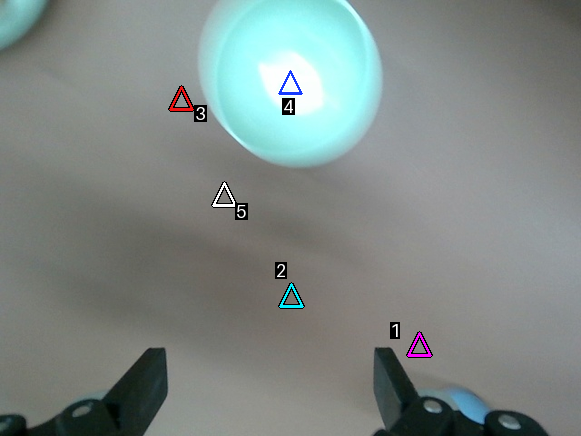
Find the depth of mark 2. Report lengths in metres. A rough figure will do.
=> 0.40 m
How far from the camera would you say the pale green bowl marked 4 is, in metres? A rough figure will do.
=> 0.32 m
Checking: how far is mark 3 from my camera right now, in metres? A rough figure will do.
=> 0.33 m
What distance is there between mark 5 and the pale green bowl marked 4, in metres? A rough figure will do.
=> 0.13 m
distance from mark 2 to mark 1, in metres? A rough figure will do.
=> 0.17 m
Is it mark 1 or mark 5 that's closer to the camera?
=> Mark 5
